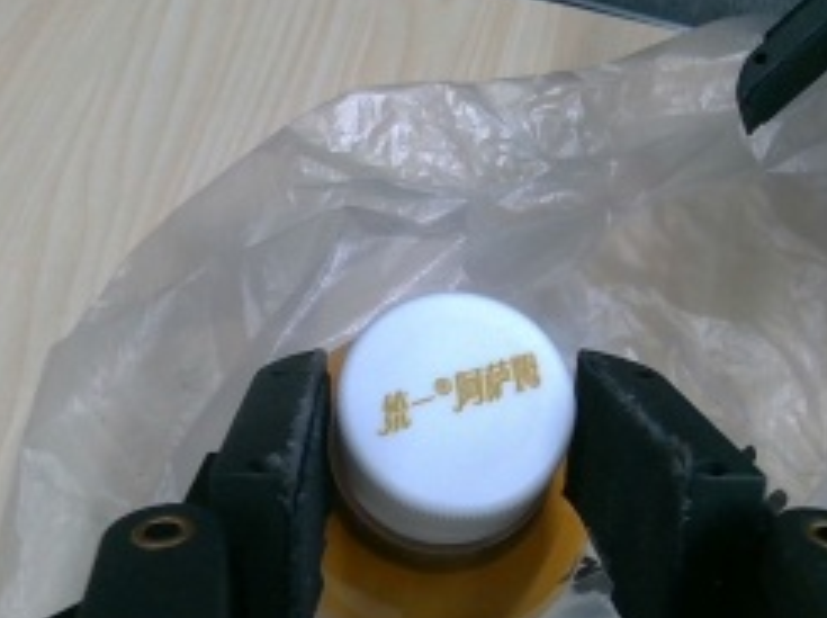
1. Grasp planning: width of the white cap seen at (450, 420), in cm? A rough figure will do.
Roughly 3cm.
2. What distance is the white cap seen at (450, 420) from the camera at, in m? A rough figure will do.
Its depth is about 0.09m.
